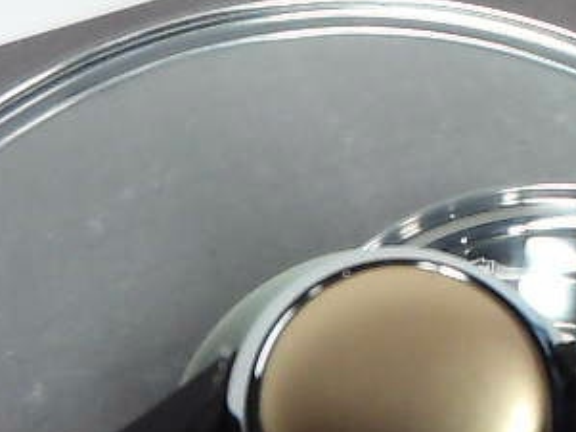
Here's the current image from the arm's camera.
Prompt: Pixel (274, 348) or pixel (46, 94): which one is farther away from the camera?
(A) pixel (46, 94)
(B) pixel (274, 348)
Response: (A) pixel (46, 94)

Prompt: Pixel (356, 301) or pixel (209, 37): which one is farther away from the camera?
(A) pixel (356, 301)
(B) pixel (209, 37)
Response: (B) pixel (209, 37)

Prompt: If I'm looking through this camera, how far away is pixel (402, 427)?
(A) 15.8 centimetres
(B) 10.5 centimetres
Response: (B) 10.5 centimetres

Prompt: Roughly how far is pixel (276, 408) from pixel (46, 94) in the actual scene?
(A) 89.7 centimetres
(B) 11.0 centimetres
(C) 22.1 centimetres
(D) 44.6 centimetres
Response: (B) 11.0 centimetres

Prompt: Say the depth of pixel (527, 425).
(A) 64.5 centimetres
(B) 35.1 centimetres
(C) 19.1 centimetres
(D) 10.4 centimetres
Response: (D) 10.4 centimetres

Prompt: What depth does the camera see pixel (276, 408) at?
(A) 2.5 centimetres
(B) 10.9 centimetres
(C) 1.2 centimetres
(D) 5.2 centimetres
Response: (B) 10.9 centimetres

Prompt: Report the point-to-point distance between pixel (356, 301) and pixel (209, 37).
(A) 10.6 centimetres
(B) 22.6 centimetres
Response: (A) 10.6 centimetres

